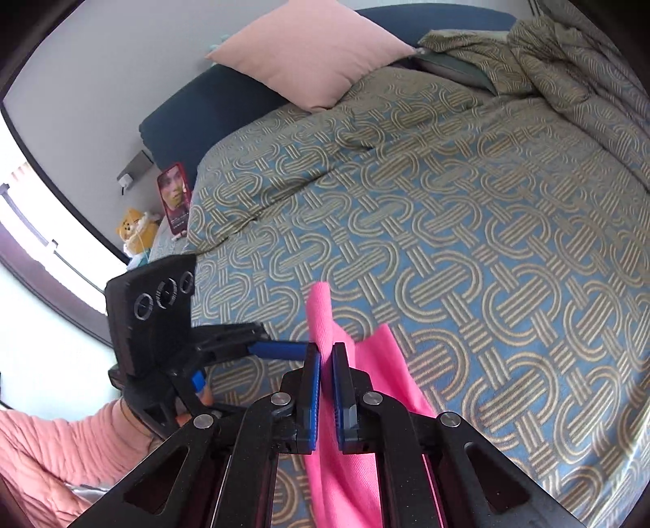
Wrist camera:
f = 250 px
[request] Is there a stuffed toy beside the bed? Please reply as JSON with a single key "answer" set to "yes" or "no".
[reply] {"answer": "yes"}
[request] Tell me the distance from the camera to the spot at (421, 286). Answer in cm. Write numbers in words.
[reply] twenty-three centimetres
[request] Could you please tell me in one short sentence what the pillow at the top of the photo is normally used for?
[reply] It is normally used to support the head while resting or sleeping.
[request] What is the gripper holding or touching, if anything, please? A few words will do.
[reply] A bright pink cloth
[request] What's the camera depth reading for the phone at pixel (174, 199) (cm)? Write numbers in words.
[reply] forty-eight centimetres
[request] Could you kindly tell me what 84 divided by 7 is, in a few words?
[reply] It is 12
